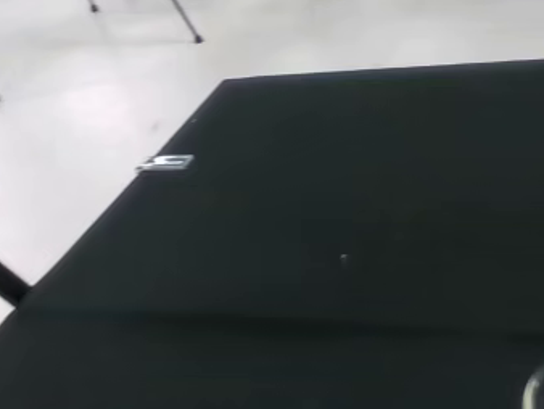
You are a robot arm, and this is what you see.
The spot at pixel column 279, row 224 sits 27.7in from the camera.
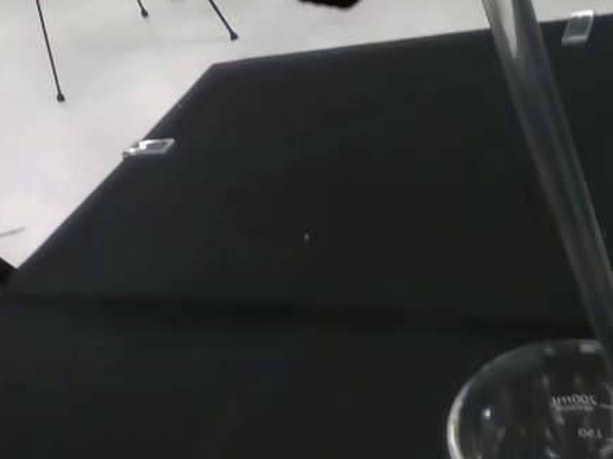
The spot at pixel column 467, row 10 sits 102.2in from the camera.
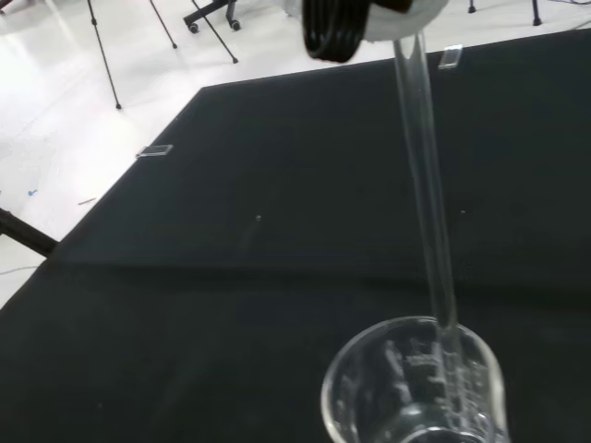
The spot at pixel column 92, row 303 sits 19.2in from the camera.
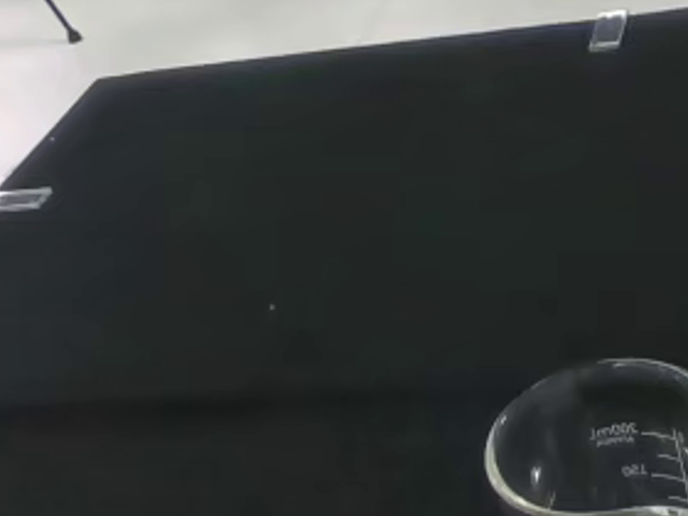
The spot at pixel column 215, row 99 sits 36.3in from the camera.
